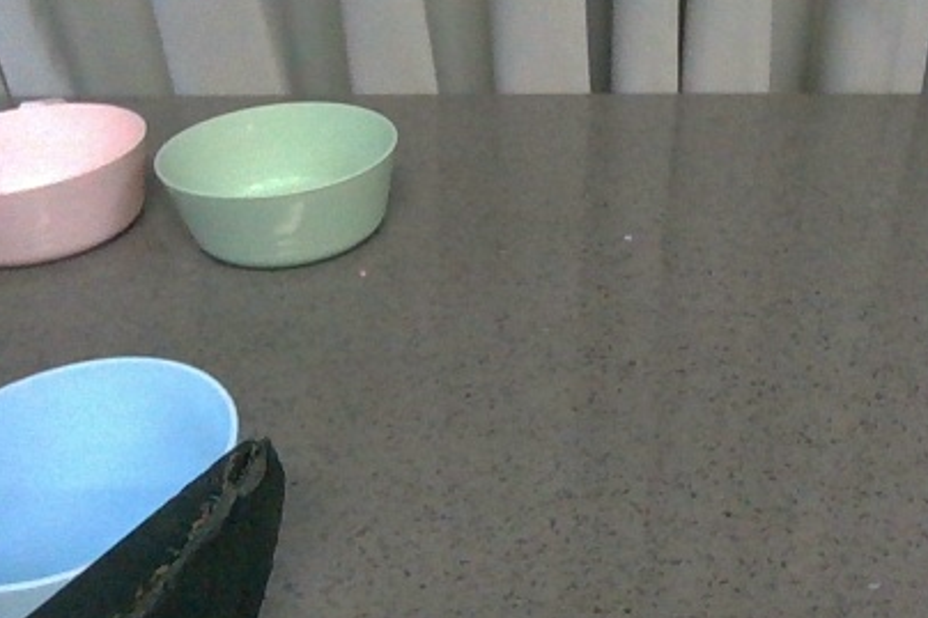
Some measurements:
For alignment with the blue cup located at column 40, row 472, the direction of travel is left.
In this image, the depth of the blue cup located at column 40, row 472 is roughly 24.3 cm.
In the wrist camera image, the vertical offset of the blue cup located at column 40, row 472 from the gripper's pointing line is 10.3 cm down.
